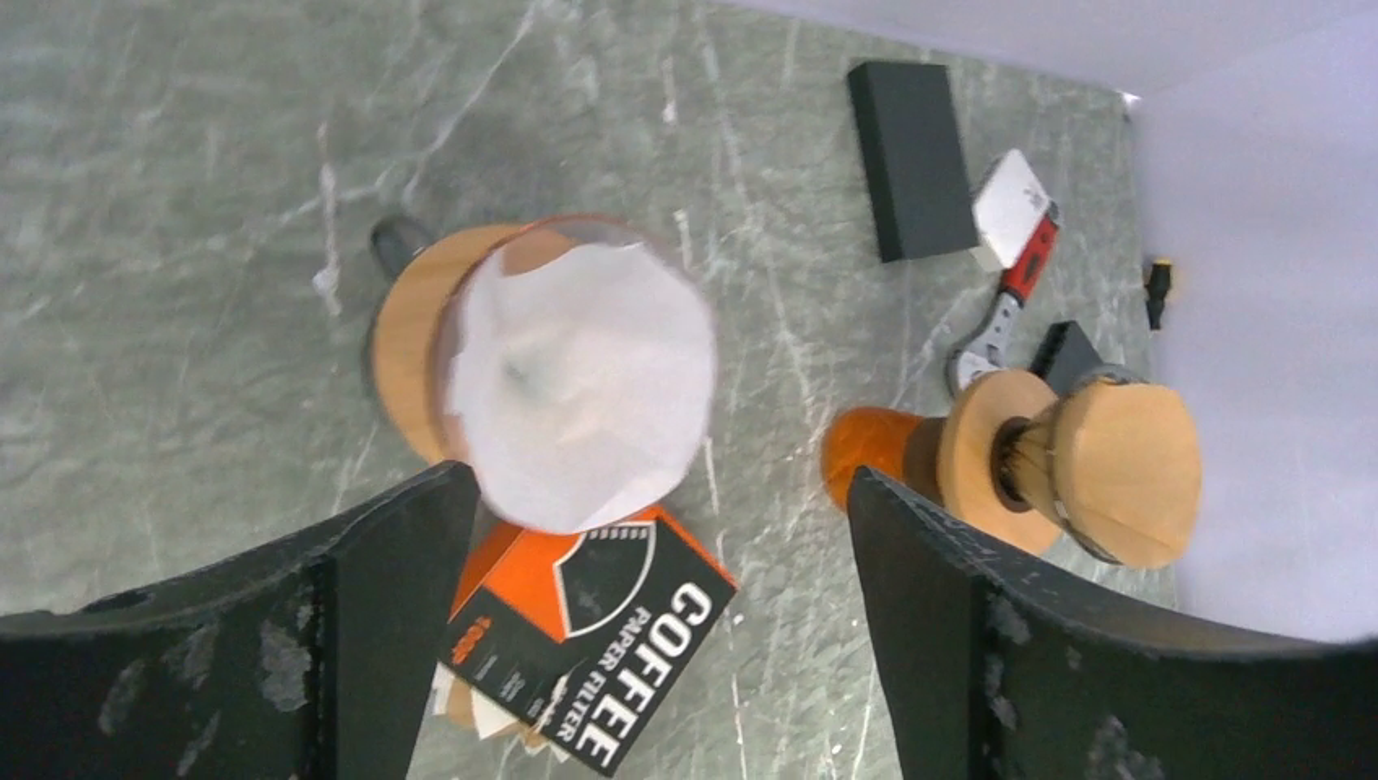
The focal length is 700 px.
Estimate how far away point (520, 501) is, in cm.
24.1
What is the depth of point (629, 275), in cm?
25.6
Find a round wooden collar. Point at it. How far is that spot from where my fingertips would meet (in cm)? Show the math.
Where the fingertips would meet: at (658, 477), depth ≈ 14.9 cm
Round wooden collar: at (423, 288), depth ≈ 30.0 cm
Forward = object depth - fingertip depth = 30.0 - 14.9 = 15.1 cm
Right of the fingertips ≈ -10.7 cm
Down from the fingertips ≈ -6.3 cm
Total distance = √(forward² + right² + down²) = √(15.1² + (-10.7)² + (-6.3)²) = 19.5 cm
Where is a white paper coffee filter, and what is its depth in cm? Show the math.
Pixel: (585, 361)
Edge pixels: (580, 246), (580, 530)
Span in pixels = 530 - 246 = 284 px
Physical span ≈ 10.1 cm
Distance = focal length · physical span / span in pixels = 700 · 10.1 / 284 = 24.9 cm
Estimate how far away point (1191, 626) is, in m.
0.070
